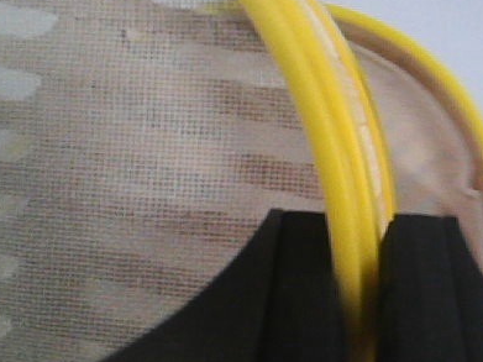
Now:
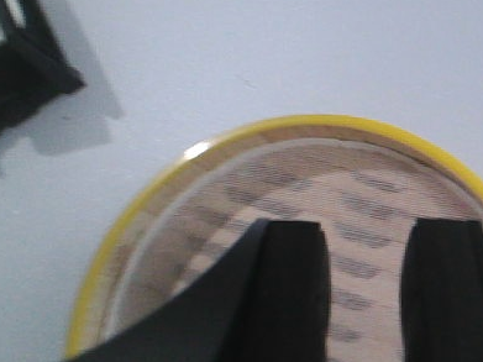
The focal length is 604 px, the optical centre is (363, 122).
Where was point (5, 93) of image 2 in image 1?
out of view
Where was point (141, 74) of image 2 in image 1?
out of view
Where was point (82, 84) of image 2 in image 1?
out of view
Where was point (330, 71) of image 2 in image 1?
out of view
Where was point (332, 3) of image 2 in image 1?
out of view
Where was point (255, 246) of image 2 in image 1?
on the gripper
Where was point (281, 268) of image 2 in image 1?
on the gripper
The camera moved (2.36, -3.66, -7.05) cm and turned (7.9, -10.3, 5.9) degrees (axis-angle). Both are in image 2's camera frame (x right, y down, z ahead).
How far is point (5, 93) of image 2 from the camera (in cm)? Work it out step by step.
Same point in image 1: out of view, so can't triangulate
Depth ≈ 44.7 cm
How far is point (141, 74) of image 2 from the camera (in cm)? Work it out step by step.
Same point in image 1: out of view, so can't triangulate
Depth ≈ 46.7 cm
